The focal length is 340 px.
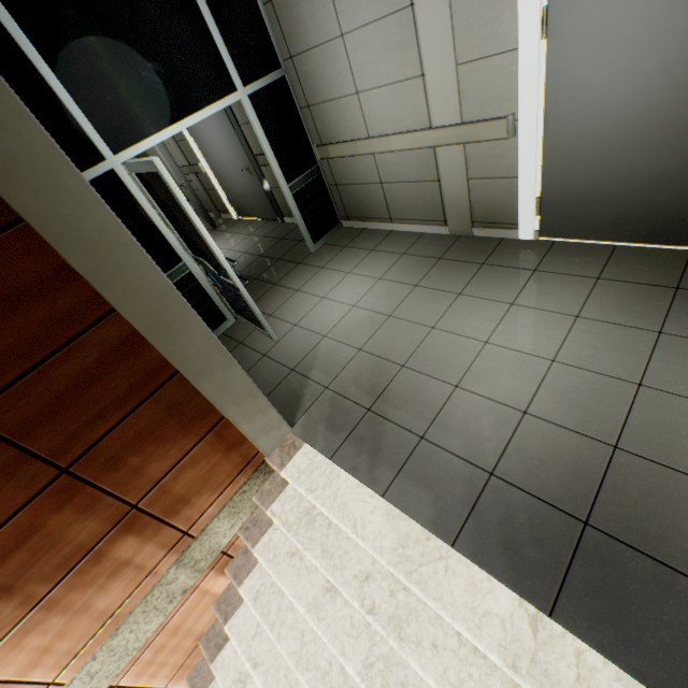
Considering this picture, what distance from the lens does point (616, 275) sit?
287 centimetres

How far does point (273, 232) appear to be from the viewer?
616cm

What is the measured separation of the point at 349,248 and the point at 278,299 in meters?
1.22

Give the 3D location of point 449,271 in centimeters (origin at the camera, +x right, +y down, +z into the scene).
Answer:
(113, -77, 367)

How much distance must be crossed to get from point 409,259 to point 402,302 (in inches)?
31.0

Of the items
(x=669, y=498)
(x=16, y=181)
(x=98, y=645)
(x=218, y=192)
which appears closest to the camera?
(x=16, y=181)

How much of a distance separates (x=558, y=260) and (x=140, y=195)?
4049mm

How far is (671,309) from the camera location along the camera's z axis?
249cm

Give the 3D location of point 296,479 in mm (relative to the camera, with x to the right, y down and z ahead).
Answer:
(-355, 1010, 2555)

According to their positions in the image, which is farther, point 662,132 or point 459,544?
point 662,132

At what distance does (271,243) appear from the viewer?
5.85 m

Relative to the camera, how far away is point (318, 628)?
2.17 meters

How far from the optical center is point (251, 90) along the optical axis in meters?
3.82

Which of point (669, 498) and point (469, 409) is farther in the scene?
point (469, 409)

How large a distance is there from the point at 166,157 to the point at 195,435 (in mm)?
6615

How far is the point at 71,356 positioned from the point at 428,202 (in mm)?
3761

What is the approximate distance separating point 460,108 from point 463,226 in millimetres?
1188

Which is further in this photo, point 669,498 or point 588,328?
point 588,328

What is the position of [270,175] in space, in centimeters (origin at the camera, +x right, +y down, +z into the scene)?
(-121, -277, 566)

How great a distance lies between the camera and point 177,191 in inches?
108

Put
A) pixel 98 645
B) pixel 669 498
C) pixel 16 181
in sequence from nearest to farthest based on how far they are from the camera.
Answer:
pixel 16 181, pixel 669 498, pixel 98 645

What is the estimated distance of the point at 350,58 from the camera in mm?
3465

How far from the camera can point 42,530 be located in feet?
5.89
